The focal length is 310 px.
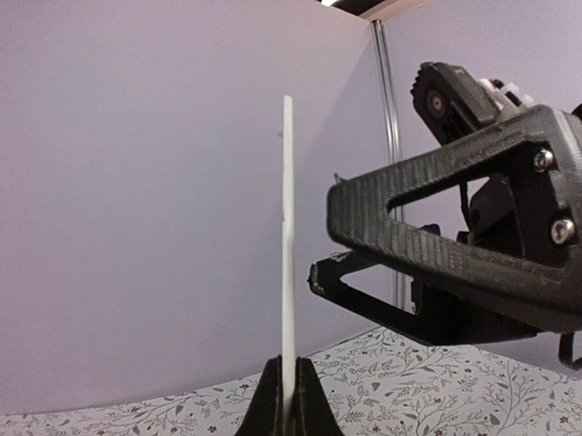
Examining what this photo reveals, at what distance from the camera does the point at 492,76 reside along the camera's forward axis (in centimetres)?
57.6

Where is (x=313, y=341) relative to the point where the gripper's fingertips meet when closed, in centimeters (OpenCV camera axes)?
(6.2, 27.2, 64.1)

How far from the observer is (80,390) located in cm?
45.9

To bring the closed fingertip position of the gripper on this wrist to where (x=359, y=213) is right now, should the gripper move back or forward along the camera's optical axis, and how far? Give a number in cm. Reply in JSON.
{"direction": "back", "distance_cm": 1.9}

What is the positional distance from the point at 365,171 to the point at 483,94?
706mm

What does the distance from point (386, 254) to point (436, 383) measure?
0.623m

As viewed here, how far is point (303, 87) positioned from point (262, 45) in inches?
5.65

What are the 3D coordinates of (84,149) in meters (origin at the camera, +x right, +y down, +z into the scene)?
(-0.376, -0.118, 0.480)

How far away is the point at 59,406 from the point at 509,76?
121.0 cm

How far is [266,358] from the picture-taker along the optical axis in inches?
26.39

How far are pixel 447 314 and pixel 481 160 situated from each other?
0.329 feet

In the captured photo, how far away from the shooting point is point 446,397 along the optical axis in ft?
1.525

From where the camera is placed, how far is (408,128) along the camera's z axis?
823mm

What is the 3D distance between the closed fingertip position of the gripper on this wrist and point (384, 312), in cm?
6.5

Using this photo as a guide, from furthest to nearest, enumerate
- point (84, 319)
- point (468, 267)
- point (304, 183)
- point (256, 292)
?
point (304, 183), point (256, 292), point (84, 319), point (468, 267)

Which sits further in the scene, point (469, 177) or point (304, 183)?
point (304, 183)

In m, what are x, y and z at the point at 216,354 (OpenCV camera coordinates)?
(-0.154, 0.305, 0.611)

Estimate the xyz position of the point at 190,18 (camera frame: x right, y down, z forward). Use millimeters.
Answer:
(-216, -430, 570)

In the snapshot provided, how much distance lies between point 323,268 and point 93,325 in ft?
1.805

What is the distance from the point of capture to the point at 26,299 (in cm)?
42.0

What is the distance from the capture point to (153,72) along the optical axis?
0.539 m

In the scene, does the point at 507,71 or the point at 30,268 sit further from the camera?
the point at 507,71

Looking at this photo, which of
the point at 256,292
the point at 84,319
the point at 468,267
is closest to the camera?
the point at 468,267

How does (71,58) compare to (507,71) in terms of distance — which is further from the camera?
(507,71)

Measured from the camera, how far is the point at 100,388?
48.2 cm

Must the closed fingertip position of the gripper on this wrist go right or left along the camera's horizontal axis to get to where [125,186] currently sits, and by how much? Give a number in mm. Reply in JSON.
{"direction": "left", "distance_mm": 303}

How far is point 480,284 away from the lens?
61 millimetres
